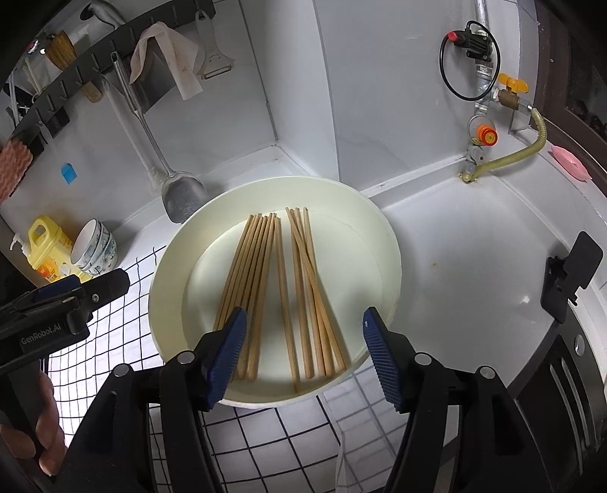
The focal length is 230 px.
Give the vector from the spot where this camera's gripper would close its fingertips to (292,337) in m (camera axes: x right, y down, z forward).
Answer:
(-0.014, 0.050, 0.114)

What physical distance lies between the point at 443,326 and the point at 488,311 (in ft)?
0.255

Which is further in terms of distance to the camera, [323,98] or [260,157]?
[260,157]

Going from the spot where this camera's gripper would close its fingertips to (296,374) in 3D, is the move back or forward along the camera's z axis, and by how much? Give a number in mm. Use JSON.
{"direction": "forward", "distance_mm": 89}

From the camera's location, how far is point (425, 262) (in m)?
0.294

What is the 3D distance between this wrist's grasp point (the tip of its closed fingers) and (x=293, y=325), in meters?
0.130

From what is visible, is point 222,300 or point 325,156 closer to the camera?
point 222,300

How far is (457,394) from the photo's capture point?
6.0 centimetres

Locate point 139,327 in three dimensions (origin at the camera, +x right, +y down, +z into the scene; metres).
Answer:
(-0.276, 0.115, 0.305)

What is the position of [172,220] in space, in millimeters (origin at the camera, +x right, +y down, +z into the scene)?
(-270, -78, 417)

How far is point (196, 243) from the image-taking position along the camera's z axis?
1.061ft

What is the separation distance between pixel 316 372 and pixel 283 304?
8.8cm

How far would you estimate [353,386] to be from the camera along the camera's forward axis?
0.220 meters

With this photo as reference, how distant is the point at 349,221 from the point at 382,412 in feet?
0.796

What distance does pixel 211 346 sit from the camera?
0.083 m

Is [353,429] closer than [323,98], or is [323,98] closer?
[353,429]

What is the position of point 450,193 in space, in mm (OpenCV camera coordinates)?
(274, -122, 362)

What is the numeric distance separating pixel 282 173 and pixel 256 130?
4.66 inches

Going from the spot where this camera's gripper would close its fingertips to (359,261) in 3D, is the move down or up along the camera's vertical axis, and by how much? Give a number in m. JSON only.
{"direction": "up", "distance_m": 0.033}

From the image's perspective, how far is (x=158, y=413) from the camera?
8.64 inches

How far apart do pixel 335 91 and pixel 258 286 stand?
0.249m

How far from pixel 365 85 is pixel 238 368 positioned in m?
0.353

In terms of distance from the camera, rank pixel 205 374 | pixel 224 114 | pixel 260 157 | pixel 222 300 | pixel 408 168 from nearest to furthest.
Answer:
1. pixel 205 374
2. pixel 222 300
3. pixel 408 168
4. pixel 224 114
5. pixel 260 157

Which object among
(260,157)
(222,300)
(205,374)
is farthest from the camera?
(260,157)

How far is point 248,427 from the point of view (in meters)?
0.204

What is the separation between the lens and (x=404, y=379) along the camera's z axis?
0.223 feet

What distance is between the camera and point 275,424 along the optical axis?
8.06 inches
